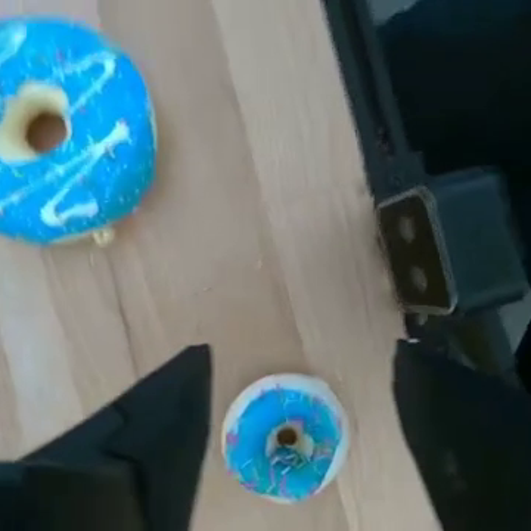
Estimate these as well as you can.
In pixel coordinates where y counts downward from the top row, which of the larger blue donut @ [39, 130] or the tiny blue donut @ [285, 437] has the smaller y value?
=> The larger blue donut.
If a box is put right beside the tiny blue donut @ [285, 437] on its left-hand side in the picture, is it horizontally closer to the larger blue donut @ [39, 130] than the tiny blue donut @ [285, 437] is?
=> Yes.
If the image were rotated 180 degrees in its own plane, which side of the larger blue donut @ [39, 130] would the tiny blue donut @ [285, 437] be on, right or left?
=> Left.
